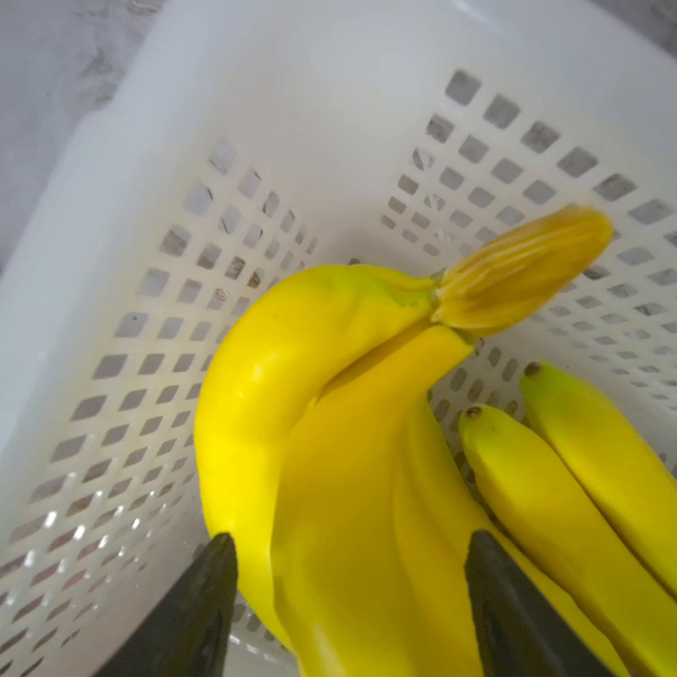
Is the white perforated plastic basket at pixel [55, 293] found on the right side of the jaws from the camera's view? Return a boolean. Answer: False
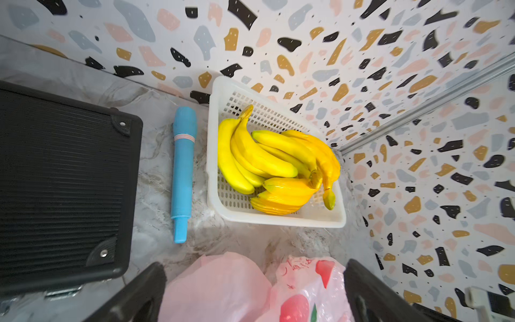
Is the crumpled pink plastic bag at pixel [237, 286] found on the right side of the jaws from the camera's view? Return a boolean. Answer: False
